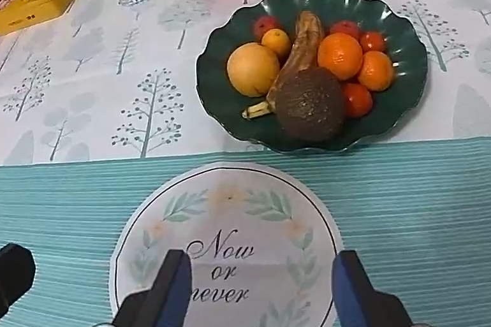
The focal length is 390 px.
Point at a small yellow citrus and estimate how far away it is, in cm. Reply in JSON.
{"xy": [275, 40], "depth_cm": 39.6}
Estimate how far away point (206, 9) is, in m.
0.515
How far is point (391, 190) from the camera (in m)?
0.323
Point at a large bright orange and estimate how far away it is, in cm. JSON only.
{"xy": [339, 54], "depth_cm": 34.4}
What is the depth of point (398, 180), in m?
0.326
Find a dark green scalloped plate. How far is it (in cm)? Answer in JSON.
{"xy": [406, 51], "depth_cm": 38.0}
